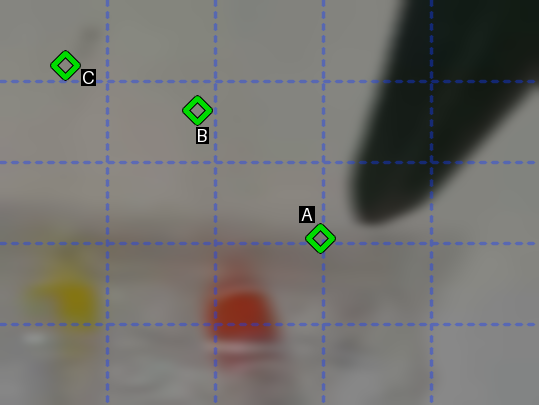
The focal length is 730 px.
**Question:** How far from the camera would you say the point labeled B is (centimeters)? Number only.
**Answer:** 28.1

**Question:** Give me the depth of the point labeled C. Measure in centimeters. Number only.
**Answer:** 25.5

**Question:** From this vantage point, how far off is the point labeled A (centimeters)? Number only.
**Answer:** 33.6

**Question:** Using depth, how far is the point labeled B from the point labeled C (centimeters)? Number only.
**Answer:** 5.4

